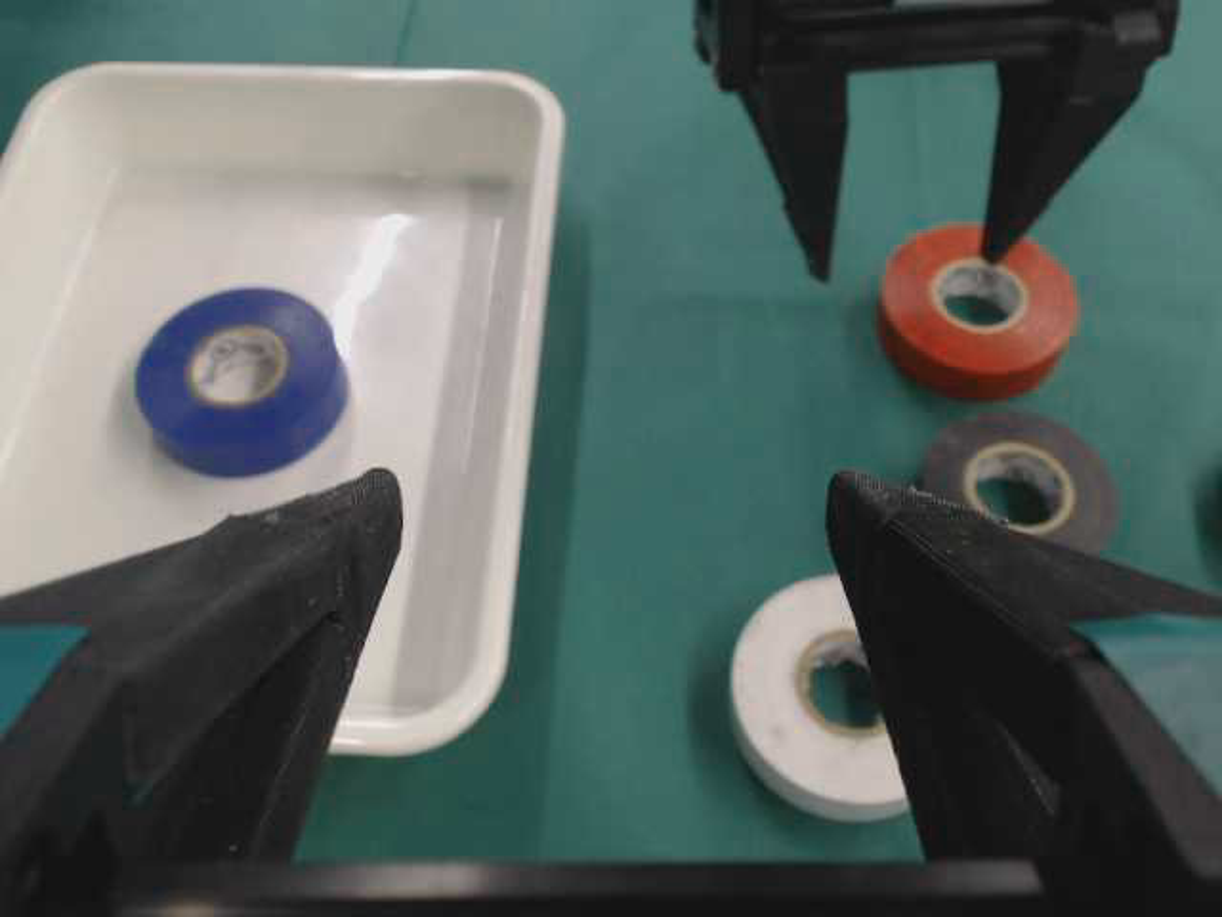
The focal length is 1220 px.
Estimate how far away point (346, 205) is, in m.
0.531
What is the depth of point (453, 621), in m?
0.422
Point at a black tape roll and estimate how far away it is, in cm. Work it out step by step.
Pixel: (1024, 449)
Edge pixels: (939, 434), (1118, 512)
Size in pixels = sqrt((1118 - 939)^2 + (512 - 434)^2) = 195 px
True size ≈ 6.6 cm
Depth = focal length * true size / size in pixels = 1220 * 6.6 / 195 = 41.3 cm
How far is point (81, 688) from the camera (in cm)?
9.1
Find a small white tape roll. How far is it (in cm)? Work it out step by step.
Pixel: (837, 772)
Edge pixels: (770, 599), (837, 818)
Size in pixels = sqrt((837 - 770)^2 + (818 - 599)^2) = 229 px
True size ≈ 7.3 cm
Depth = focal length * true size / size in pixels = 1220 * 7.3 / 229 = 38.9 cm
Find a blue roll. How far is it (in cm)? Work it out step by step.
Pixel: (239, 377)
Edge pixels: (145, 415), (337, 351)
Size in pixels = sqrt((337 - 145)^2 + (415 - 351)^2) = 202 px
True size ≈ 7.3 cm
Depth = focal length * true size / size in pixels = 1220 * 7.3 / 202 = 44.1 cm
